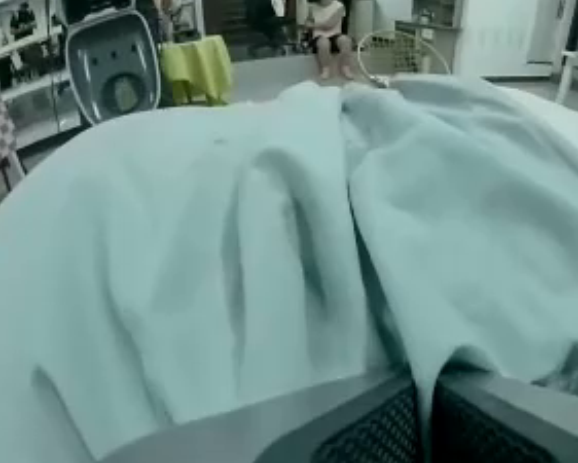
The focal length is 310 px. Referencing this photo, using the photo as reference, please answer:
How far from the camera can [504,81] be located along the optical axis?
3343 millimetres

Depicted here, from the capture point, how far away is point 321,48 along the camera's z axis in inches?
138.06

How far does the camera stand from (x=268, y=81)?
3.70 metres

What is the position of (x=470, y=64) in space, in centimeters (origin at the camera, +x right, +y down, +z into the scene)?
(208.9, -215.1, 310.2)

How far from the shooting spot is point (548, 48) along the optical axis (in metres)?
3.21

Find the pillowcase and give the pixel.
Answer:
(231,264)

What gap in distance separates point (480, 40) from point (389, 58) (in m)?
1.29

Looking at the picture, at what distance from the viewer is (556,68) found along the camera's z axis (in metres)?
3.48

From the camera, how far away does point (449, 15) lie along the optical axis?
2.89m

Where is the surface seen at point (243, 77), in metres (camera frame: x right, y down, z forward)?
(-0.618, -1.761, 3.606)

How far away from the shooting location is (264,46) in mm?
4129

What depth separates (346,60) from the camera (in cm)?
360.0
